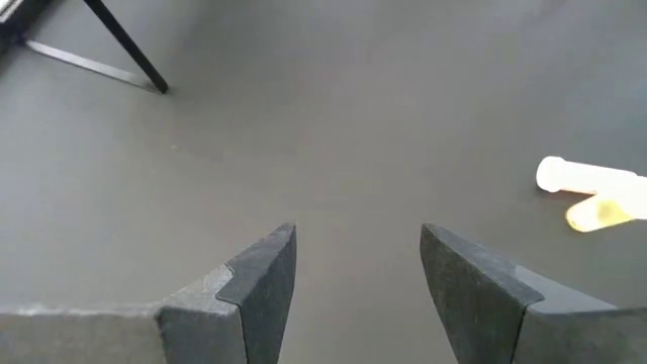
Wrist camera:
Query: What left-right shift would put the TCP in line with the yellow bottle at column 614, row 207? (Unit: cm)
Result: Right 18.5 centimeters.
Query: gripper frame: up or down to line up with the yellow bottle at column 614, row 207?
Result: Down.
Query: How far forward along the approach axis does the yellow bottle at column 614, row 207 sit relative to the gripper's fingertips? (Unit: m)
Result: ~0.105 meters.
